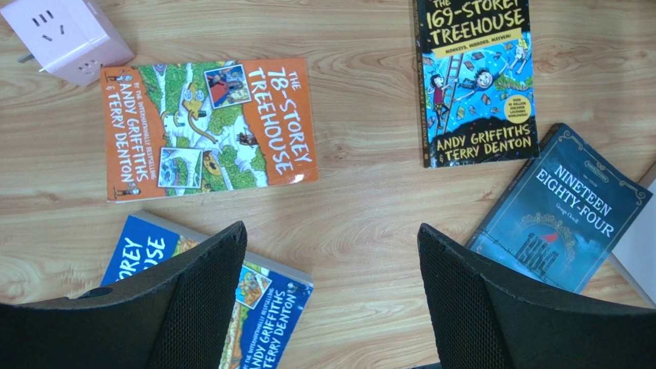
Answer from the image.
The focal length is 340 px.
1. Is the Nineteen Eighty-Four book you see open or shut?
It is shut, with its front cover facing up.
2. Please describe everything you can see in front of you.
I'm looking down at a wood-grain surface with several books spread across it, including some colourful Treehouse books and a copy of Nineteen Eighty-Four. A pale cube-shaped plug adapter sits in the top left corner. My two dark gripper fingers reach in from the lower left and lower right.
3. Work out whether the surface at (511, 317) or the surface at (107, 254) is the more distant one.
the surface at (107, 254)
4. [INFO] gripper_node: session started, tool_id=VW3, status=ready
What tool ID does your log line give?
The log line gives the tool ID as VW3.
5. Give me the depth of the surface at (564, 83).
423 mm
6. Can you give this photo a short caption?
Several paperback books lie scattered on a wood-grain surface beneath a robot's gripper.
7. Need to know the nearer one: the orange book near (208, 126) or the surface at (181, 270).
the surface at (181, 270)
